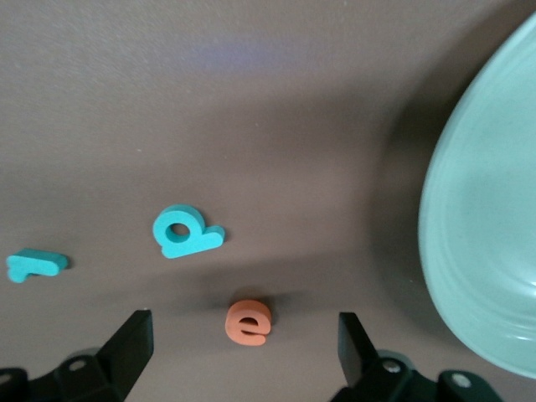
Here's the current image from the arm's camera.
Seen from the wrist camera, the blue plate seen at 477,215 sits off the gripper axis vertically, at 54mm up.
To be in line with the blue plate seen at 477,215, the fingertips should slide 113mm right.
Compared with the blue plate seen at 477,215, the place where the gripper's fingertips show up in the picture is lower.
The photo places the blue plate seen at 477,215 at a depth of 158mm.
